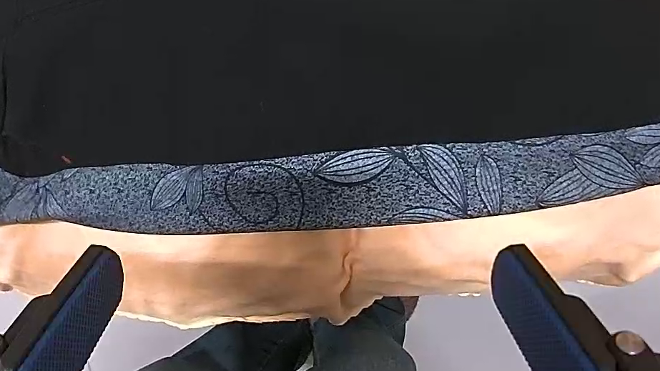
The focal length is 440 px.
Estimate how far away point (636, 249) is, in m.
0.263
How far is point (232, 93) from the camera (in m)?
0.275
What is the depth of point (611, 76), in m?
0.245
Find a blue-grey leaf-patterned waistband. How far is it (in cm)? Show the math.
Location: (425, 183)
Edges: (389, 147), (395, 224)
Apparent size = √((395 - 389)² + (224 - 147)²) = 77 px
Actual size ≈ 4.8 cm
Depth = focal length × actual size / apparent size = 440 × 4.8 / 77 = 27.4 cm
